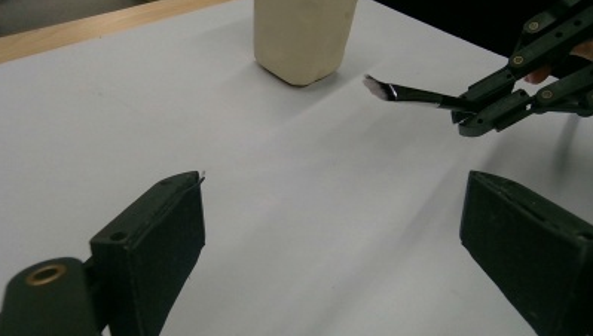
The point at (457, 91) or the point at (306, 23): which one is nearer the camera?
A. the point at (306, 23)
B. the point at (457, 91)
A.
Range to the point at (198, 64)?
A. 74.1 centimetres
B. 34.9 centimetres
B.
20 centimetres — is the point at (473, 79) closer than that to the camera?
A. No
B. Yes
A.
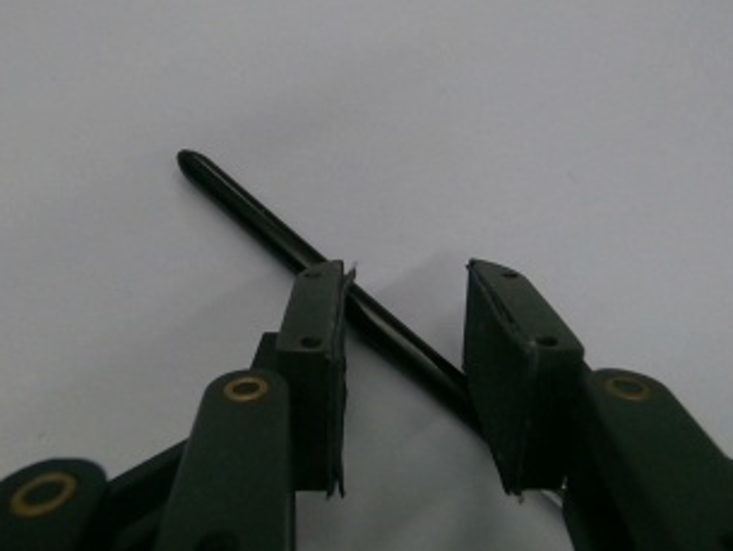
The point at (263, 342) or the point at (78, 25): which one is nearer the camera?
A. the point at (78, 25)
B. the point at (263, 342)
B.
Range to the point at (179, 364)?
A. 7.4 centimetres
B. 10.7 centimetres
B.
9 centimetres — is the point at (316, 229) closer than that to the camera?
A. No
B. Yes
A.
